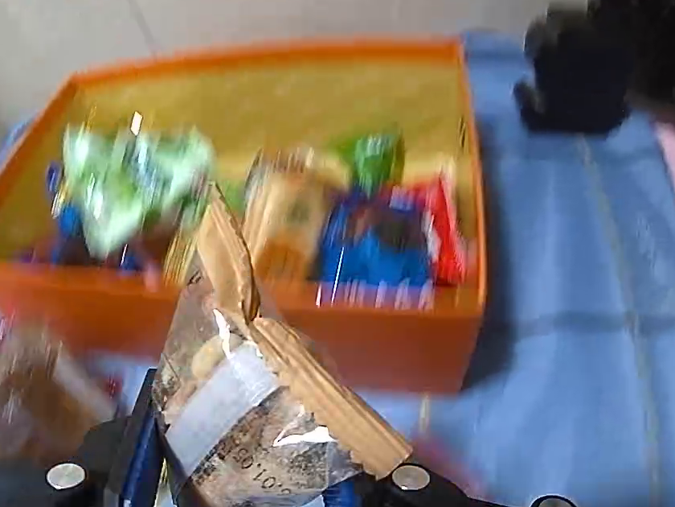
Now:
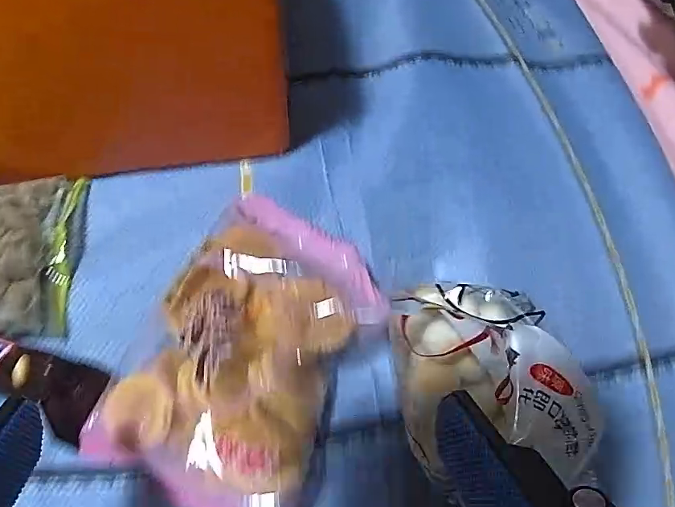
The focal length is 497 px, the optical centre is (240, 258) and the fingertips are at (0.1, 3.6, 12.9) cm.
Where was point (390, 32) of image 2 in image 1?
[542, 288]
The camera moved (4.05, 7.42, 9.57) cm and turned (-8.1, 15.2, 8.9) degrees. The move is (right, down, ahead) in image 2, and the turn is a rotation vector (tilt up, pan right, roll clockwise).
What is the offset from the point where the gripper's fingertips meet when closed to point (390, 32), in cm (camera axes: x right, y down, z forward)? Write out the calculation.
Same point in image 1: (542, 288)
Lens distortion: too large to triangulate
Estimated depth ≈ 23.9 cm
Right of the camera ≈ 8.1 cm
Down from the camera ≈ -12.2 cm
Offset = (right, down, depth) - fingertips = (8.1, -12.2, 23.9) - (0.1, 3.6, 12.9) = (8.0, -15.8, 11.0) cm
Is that point where the fingertips would close? no
